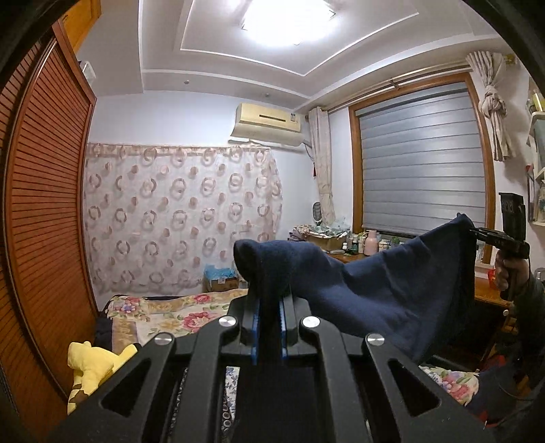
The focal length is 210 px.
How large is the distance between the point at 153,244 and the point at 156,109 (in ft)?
4.753

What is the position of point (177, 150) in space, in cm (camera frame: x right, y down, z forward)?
(-96.5, -79.8, 192.8)

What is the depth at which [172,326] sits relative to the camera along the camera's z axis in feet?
3.544

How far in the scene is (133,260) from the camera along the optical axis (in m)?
1.794

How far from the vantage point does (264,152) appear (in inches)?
93.88

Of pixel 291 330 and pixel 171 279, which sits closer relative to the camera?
pixel 291 330

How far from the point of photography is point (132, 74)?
4.143 ft

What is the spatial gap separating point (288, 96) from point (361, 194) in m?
1.458

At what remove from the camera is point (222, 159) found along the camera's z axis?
7.131ft

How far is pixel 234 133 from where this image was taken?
2107mm

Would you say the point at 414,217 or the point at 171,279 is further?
the point at 171,279

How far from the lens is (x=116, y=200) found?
1663mm

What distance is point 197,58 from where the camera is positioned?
1375mm

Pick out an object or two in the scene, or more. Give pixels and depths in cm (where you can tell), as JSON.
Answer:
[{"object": "floral cover", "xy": [170, 312], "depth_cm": 123.4}, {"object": "yellow plush toy", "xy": [90, 368]}, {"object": "dark navy fleece garment", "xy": [382, 286]}]

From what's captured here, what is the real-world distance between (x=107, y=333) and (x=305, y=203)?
100.38 inches

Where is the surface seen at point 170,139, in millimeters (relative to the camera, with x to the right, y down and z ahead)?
(-1044, -915, 1887)

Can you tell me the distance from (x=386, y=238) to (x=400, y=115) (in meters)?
1.267

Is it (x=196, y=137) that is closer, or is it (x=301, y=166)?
(x=196, y=137)
